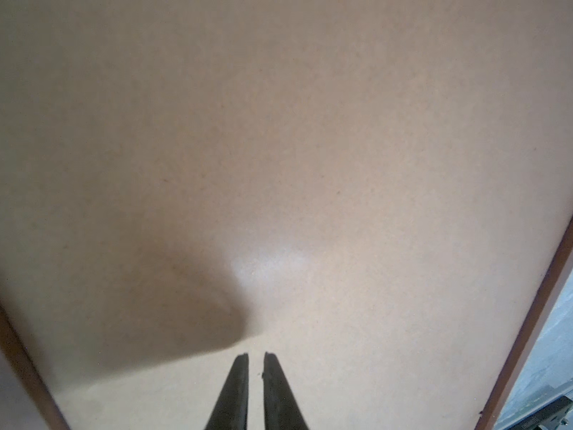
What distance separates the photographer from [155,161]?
0.229ft

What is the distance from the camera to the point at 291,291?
0.109 m

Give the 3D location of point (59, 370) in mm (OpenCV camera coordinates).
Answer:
(-79, 51, 73)

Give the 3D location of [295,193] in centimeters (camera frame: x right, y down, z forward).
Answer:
(0.3, -0.7, 9.4)

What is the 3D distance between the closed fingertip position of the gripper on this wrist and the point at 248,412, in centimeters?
5.5

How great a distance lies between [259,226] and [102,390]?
3.36 inches

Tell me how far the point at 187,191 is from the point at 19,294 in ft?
0.186

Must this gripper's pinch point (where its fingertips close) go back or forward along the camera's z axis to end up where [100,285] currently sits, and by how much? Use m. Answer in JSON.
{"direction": "back", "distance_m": 0.019}

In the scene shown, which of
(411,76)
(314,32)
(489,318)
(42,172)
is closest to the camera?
(42,172)

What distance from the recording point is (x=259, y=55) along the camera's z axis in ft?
0.241

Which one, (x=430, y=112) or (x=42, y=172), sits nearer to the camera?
(x=42, y=172)

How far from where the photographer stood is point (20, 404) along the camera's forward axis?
0.065 meters

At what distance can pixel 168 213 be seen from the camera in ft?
0.251

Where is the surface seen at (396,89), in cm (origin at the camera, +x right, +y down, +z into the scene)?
(4.1, -4.4, 9.9)

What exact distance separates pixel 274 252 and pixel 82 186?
0.223ft

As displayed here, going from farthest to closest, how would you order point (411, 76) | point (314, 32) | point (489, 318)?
point (489, 318)
point (411, 76)
point (314, 32)

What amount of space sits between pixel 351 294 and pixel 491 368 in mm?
211

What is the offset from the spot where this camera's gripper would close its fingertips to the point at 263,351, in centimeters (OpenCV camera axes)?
(0.0, 0.7, 2.2)

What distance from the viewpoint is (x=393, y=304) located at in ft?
0.466

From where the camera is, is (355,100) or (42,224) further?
(355,100)

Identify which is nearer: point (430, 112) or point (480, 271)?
point (430, 112)

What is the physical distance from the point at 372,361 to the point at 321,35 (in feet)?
0.534

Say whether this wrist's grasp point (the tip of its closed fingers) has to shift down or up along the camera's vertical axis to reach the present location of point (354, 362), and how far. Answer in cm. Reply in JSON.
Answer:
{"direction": "down", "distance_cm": 2.8}

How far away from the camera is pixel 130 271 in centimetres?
7.6

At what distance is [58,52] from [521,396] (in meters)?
0.506

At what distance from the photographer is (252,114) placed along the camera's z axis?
0.078 meters

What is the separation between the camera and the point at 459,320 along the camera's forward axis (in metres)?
0.182
